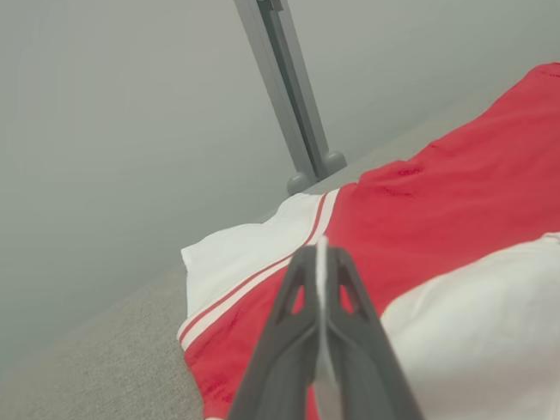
1. Camera-wise, point [408, 119] or point [149, 182], which is closer? Tell me briefly.
Point [149, 182] sits closer.
2. hey which is further back, point [488, 51] or point [433, 226]
Tell me briefly.
Point [488, 51] is farther.
3. Point [29, 228] or point [449, 209]: which one is farther away from the camera? Tell me briefly.
That's point [29, 228].
4. Find the depth of point [114, 291]. Tell me briefly.
Roughly 0.573 meters from the viewpoint.
